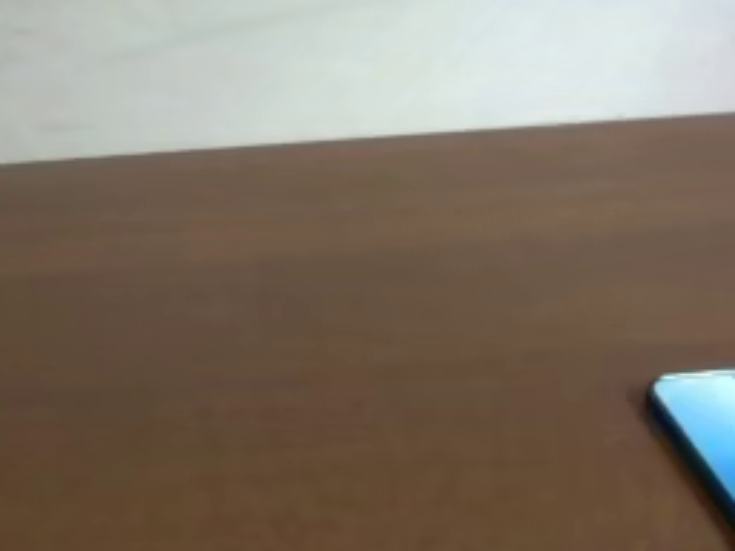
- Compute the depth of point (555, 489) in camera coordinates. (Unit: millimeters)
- 359 millimeters
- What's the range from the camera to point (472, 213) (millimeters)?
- 551 millimeters
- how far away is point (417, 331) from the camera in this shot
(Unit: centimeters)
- 44.3 centimeters
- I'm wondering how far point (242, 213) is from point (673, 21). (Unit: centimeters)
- 31.6 centimeters
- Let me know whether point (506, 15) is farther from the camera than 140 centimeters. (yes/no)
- no
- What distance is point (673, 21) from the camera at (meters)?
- 0.649 meters
